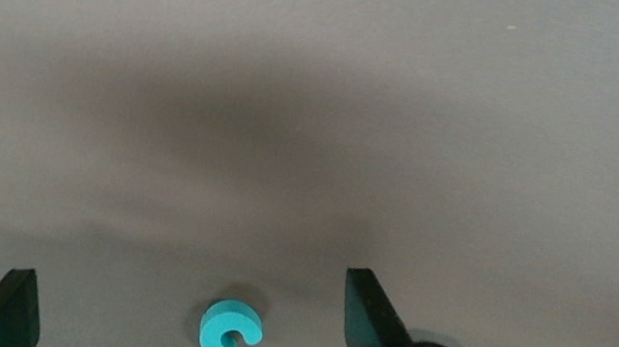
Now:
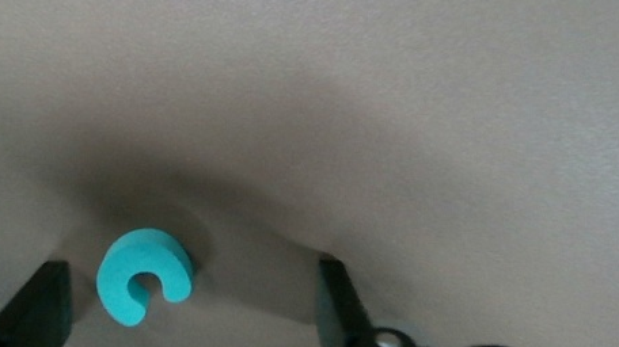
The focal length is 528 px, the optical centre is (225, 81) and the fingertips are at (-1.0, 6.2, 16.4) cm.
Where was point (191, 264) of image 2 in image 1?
[258, 316]
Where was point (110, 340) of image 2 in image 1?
out of view
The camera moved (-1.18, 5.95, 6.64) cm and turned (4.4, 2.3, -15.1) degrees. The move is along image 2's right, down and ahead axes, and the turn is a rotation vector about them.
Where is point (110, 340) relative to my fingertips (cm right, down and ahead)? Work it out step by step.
Same point in image 1: out of view, so can't triangulate
Depth: about 14.8 cm
Right of the camera = (x - centre x) * depth / focal length = (110 - 225) * 14.8 / 528 = -3.2 cm
Down from the camera = (y - centre y) * depth / focal length = (340 - 81) * 14.8 / 528 = 7.3 cm
From the fingertips = (right, down, depth) - fingertips = (-3.2, 7.3, 14.8) - (-1.0, 6.2, 16.4) = (-2.2, 1.1, -1.6) cm
If I closed now, would that point be between the fingertips? maybe
